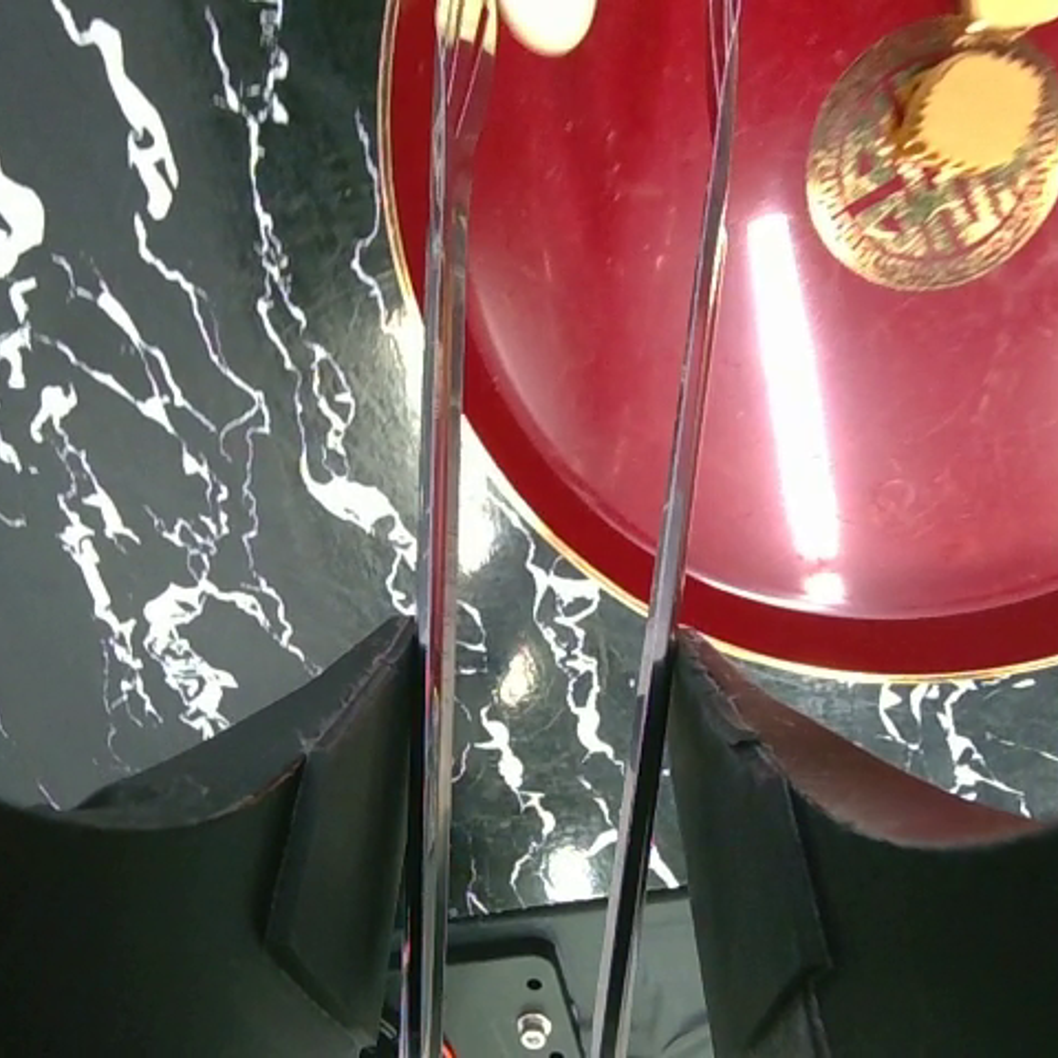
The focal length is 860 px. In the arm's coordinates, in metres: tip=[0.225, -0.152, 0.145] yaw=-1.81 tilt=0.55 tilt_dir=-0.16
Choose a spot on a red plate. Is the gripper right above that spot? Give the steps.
Red plate: at (990, 472)
Where the gripper would land: (569, 472)
Error right in the image ≈ 0.131 m
Error up in the image ≈ 0.003 m
Image right, in the arm's axes = (cos(yaw), sin(yaw)) = (cos(-1.81), sin(-1.81)) = (-0.237, -0.972)
Image up, in the arm's axes = (-sin(yaw), cos(yaw)) = (0.972, -0.237)
Move = error right * image right + error up * image up = 0.131 * (-0.237, -0.972) + 0.003 * (0.972, -0.237) = (-0.028, -0.128) m
Goal = tip + move = (0.225, -0.152) + (-0.028, -0.128) = (0.197, -0.280) m
Length of the move = sqrt((-0.028)^2 + (-0.128)^2) = 0.131 m
Lined up (within 0.02 m)? 0.131 >= 0.02, so no
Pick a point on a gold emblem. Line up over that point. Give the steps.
Gold emblem: at (913, 225)
Where the gripper would land: (569, 472)
Error right in the image ≈ 0.097 m
Error up in the image ≈ 0.075 m
Image right, in the arm's axes = (cos(yaw), sin(yaw)) = (cos(-1.81), sin(-1.81)) = (-0.237, -0.972)
Image up, in the arm's axes = (-sin(yaw), cos(yaw)) = (0.972, -0.237)
Move = error right * image right + error up * image up = 0.097 * (-0.237, -0.972) + 0.075 * (0.972, -0.237) = (0.050, -0.112) m
Goal = tip + move = (0.225, -0.152) + (0.050, -0.112) = (0.275, -0.264) m
Length of the move = sqrt(0.050^2 + (-0.112)^2) = 0.123 m
Lined up before moving (within 0.02 m)? 0.123 >= 0.02, so no
